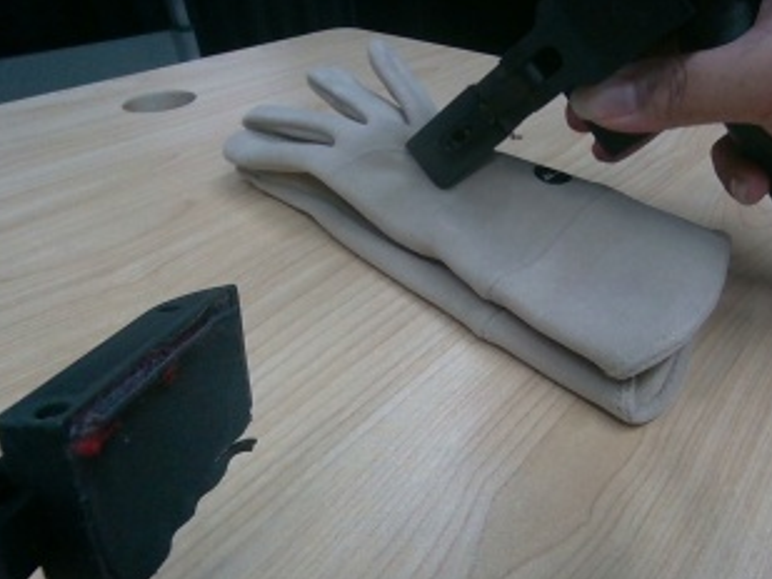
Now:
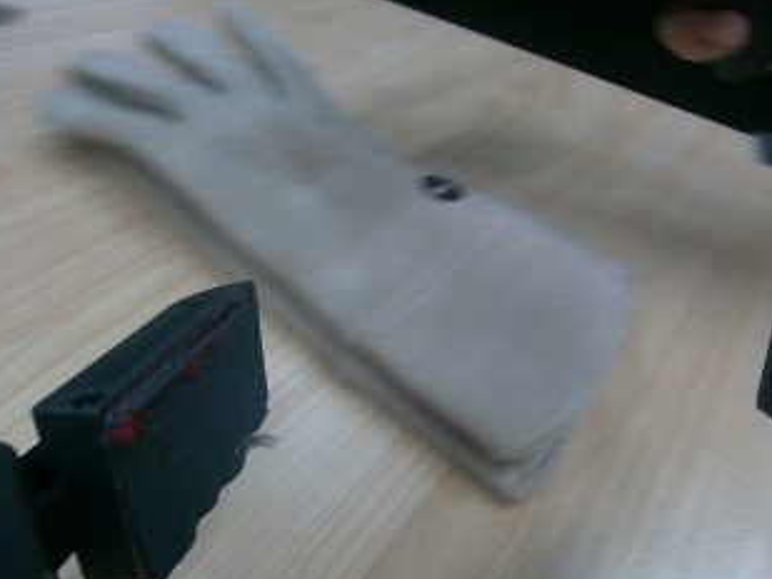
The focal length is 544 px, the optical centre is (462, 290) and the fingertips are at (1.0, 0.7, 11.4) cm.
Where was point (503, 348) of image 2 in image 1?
[614, 290]
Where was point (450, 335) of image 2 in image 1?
[568, 284]
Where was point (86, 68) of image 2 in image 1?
[255, 115]
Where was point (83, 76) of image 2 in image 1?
[252, 123]
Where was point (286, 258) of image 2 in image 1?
[427, 236]
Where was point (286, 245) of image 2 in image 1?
[427, 227]
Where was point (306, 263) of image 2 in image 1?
[443, 239]
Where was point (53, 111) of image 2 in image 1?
[232, 152]
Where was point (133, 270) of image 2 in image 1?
[298, 267]
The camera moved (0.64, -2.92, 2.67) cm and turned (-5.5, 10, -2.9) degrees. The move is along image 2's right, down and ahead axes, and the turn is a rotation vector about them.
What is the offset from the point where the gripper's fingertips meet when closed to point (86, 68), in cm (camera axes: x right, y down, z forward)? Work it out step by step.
Match in image 1: (255, 115)
Lens distortion: small
Without the rotation = (255, 115) rotated by (5.5, -10, 2.9) degrees = (138, 22)
Shift in x = 138 - 86 = 52 px
Pixels from centre = 138 - 462 = -324 px
Depth = (focal length · move right - pixels from centre · move ahead) / shift = (544 · 0.64 - (-324) · 2.67) / 52 = (348.16 - (-865.08)) / 52 = 1213.24 / 52 = 23.3 cm
Right of the camera ≈ -16.3 cm
Down from the camera ≈ -9.6 cm
Offset = (right, down, depth) - fingertips = (-16.3, -9.6, 23.3) - (1.0, 0.7, 11.4) = (-17.3, -10.3, 11.9) cm
If I closed now, would that point be between the fingertips? no
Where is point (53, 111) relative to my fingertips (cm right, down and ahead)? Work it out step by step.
Match in image 1: (232, 152)
Lens distortion: small
Without the rotation = (232, 152) rotated by (5.5, -10, 2.9) degrees = (110, 62)
Shift in x = 110 - 53 = 57 px
Pixels from centre = 110 - 462 = -352 px
Depth = (focal length · move right - pixels from centre · move ahead) / shift = (544 · 0.64 - (-352) · 2.67) / 57 = (348.16 - (-939.84)) / 57 = 1288 / 57 = 22.6 cm
Right of the camera ≈ -17.2 cm
Down from the camera ≈ -7.5 cm
Offset = (right, down, depth) - fingertips = (-17.2, -7.5, 22.6) - (1.0, 0.7, 11.4) = (-18.2, -8.2, 11.2) cm
If I closed now, would that point be between the fingertips? no
